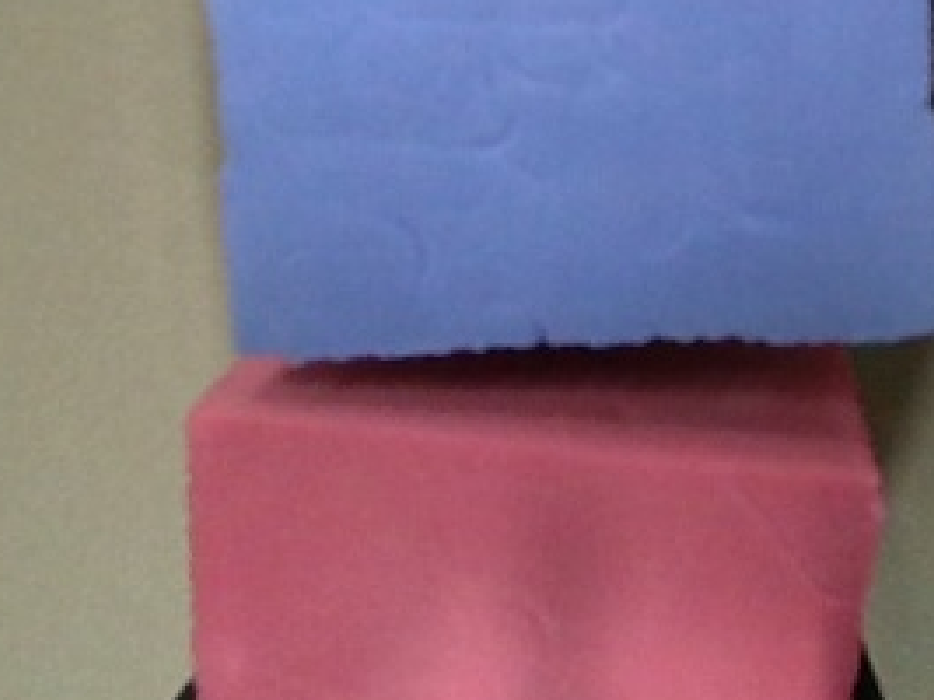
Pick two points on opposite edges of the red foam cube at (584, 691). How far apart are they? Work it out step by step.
Physical size ≈ 5.9 cm
Endpoints: (197, 691), (851, 691)
Size in the image = 851 - 197 = 654 px
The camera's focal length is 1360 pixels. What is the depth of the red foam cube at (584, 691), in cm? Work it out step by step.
Depth = focal length * physical size / size in the image = 1360 * 5.9 / 654 = 12.3 cm
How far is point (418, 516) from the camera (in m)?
0.12
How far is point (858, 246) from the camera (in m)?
0.11
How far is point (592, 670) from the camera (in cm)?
11.9
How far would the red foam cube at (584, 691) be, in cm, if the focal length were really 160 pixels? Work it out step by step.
Depth = focal length * physical size / size in the image = 160 * 5.9 / 654 = 1.4 cm
